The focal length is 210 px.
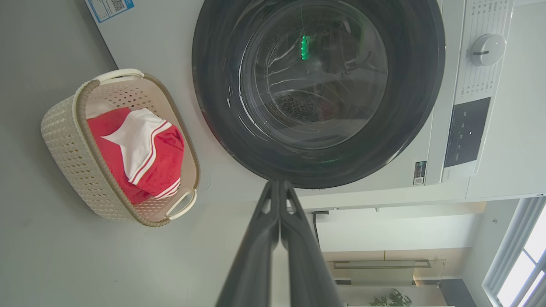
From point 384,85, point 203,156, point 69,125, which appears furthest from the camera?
point 203,156

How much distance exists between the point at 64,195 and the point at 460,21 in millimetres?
775

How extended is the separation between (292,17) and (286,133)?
0.241 metres

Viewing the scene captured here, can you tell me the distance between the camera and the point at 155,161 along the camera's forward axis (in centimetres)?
41.4

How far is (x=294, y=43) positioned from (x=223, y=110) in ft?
0.682

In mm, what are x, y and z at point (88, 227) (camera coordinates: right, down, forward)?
(-373, 149, 414)

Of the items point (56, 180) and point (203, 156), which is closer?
point (56, 180)

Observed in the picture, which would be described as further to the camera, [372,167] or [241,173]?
[241,173]

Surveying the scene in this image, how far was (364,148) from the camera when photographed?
1.458 ft

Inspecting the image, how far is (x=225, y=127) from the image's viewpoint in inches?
18.71

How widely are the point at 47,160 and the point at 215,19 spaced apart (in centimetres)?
38.5

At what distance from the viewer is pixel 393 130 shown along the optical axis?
41.9 centimetres

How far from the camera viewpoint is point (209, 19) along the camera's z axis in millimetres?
398

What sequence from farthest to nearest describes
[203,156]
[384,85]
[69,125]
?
[203,156]
[384,85]
[69,125]

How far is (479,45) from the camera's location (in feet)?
1.208

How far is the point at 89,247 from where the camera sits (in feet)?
1.349

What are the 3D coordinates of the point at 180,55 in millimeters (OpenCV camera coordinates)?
(-198, -211, 461)

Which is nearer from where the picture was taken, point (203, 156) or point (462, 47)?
point (462, 47)

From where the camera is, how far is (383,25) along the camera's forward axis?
0.374 metres

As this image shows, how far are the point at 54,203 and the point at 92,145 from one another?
166 mm

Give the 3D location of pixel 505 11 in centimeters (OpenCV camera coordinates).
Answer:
(40.0, -24.7, 33.8)

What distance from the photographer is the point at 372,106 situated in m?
0.440

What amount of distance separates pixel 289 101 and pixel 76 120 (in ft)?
1.266
